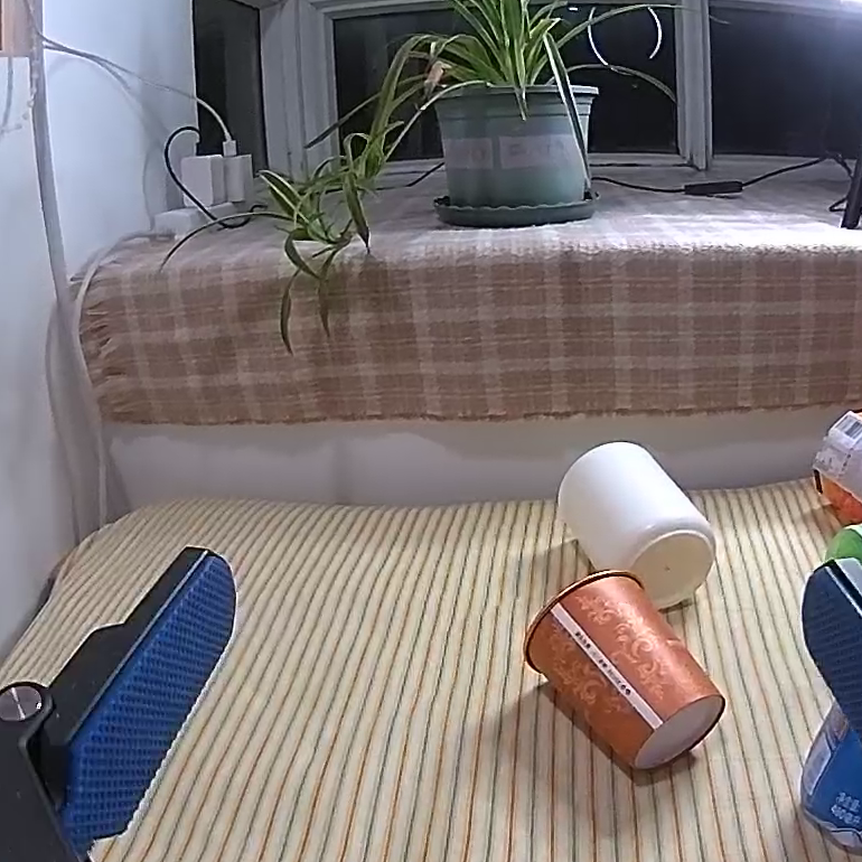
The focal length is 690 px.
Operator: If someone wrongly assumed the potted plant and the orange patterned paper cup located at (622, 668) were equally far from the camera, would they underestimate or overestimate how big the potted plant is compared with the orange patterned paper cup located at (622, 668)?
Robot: Underestimate.
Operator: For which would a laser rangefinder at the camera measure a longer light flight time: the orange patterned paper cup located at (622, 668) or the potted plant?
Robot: The potted plant.
